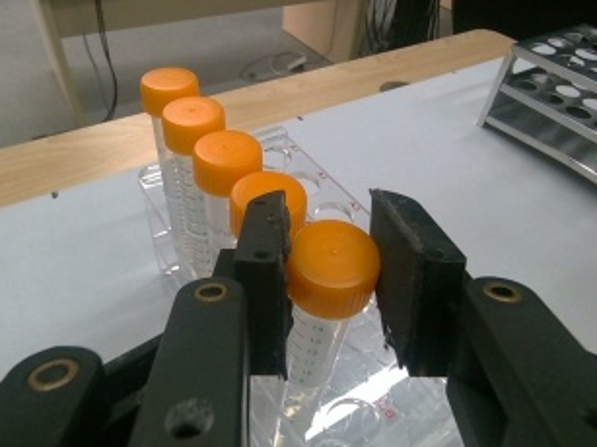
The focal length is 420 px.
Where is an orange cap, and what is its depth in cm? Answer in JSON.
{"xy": [333, 267], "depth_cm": 8.6}
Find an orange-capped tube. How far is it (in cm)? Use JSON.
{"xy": [261, 183], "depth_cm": 10.1}
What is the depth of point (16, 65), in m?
1.859
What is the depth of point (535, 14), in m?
1.142
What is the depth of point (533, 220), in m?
0.290
